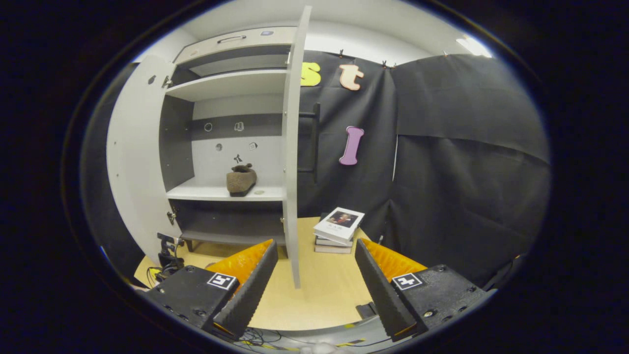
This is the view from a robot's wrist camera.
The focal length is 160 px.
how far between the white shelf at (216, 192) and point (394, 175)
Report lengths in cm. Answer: Estimated: 116.6 cm.
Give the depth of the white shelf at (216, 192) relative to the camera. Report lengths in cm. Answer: It's about 46.1 cm away.
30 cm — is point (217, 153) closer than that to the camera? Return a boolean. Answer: false
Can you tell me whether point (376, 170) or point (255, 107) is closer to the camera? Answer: Point (255, 107), by the look of it.
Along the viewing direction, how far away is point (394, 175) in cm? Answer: About 111.8 cm.
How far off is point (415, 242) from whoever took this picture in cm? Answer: Roughly 89.1 cm.
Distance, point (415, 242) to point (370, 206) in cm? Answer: Just about 49.5 cm.
